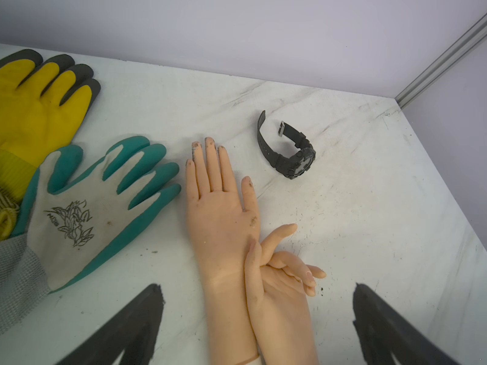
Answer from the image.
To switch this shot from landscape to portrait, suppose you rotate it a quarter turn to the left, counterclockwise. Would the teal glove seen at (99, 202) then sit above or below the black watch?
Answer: Below
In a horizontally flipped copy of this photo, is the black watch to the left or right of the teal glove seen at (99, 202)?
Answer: Left
